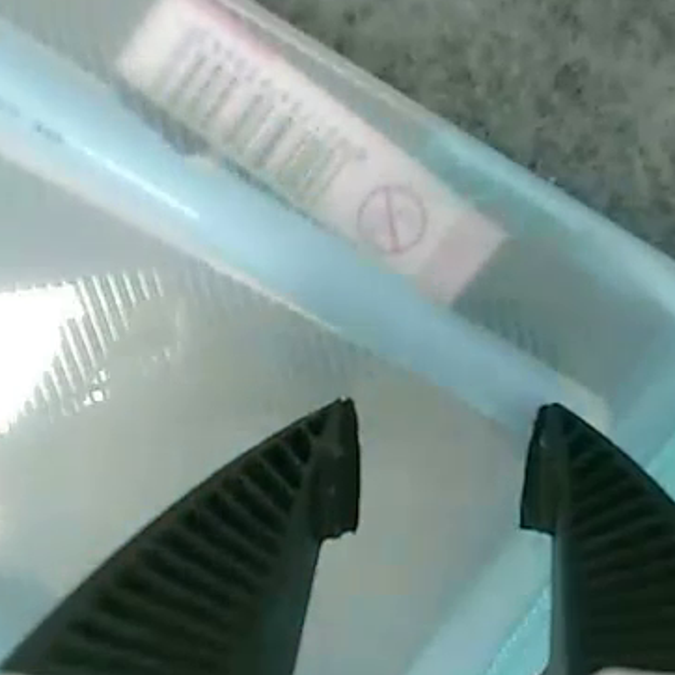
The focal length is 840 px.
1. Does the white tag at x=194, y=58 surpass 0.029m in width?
no
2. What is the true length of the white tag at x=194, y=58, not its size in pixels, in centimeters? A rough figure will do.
6cm
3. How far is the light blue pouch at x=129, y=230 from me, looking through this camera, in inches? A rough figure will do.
5in
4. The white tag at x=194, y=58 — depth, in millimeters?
120mm
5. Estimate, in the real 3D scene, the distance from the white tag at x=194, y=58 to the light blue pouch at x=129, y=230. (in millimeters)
27mm
